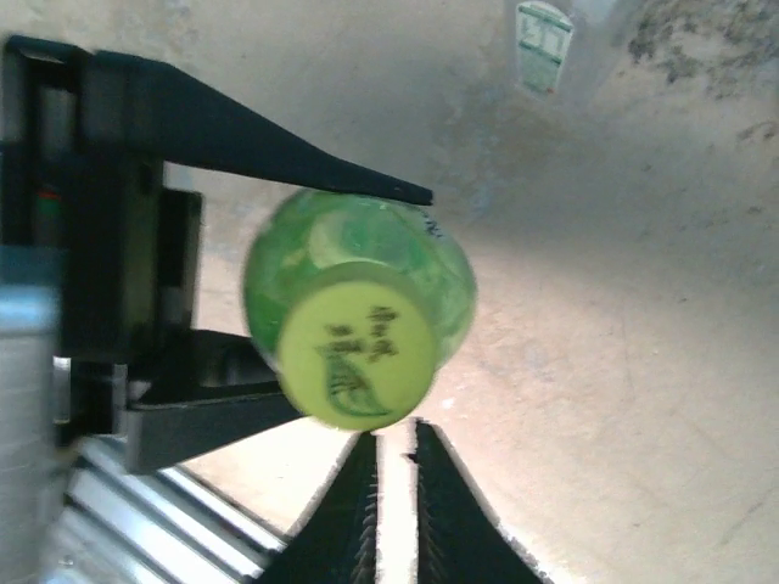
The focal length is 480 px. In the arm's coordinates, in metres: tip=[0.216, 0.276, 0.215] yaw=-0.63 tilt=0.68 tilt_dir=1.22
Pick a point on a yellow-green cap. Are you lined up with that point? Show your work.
Yellow-green cap: at (358, 347)
Where the gripper would land if it went straight down: (474, 396)
Offset right in the image ≈ -0.003 m
Offset up in the image ≈ 0.020 m
Image right, in the arm's axes = (cos(yaw), sin(yaw)) = (cos(-0.63), sin(-0.63)) = (0.808, -0.589)
Image up, in the arm's axes = (-sin(yaw), cos(yaw)) = (0.589, 0.808)
Move = offset right × image right + offset up × image up = -0.003 × (0.808, -0.589) + 0.020 × (0.589, 0.808) = (0.009, 0.018) m
New position = tip + move = (0.216, 0.276) + (0.009, 0.018) = (0.225, 0.294) m
Length of the move = √(0.009² + 0.018²) = 0.02012 m
Lined up (within 0.02 m)? 0.02012 ≥ 0.02, so no
